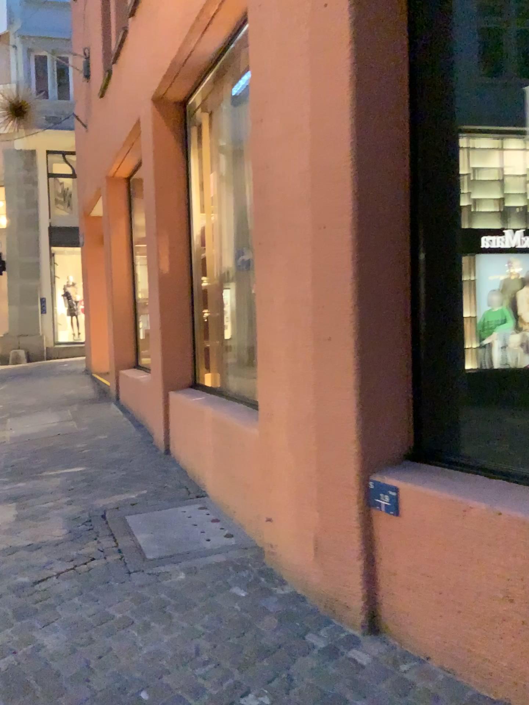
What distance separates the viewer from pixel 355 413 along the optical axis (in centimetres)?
231

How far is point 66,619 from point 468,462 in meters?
1.86

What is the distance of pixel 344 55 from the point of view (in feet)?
7.40

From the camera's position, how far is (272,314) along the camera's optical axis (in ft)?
9.35

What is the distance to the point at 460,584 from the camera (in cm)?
199

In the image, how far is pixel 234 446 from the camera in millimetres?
3598

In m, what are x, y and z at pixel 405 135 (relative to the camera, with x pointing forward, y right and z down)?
(2.40, 0.58, -0.86)

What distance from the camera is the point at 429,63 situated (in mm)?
2314

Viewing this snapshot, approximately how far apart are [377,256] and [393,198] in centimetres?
26

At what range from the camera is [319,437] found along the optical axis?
96.1 inches

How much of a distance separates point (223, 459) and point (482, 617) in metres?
2.14

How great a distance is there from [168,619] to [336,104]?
2.26 metres

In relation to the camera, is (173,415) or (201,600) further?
(173,415)

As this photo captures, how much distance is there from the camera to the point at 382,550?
89.9 inches

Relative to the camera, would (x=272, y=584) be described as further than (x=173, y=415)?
No

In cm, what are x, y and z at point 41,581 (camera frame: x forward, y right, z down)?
(295, -112, 119)

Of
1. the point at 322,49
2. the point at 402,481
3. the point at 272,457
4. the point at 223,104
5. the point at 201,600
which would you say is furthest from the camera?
the point at 223,104

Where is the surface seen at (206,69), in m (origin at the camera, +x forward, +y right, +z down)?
(4.64, -0.45, -2.19)

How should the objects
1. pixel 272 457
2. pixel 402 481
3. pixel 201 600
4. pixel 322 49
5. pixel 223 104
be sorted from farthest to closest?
1. pixel 223 104
2. pixel 272 457
3. pixel 201 600
4. pixel 322 49
5. pixel 402 481

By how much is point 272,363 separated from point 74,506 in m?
2.01

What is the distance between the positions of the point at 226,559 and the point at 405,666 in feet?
3.99

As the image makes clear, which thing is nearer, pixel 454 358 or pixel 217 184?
pixel 454 358

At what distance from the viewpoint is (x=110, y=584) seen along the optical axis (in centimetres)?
288
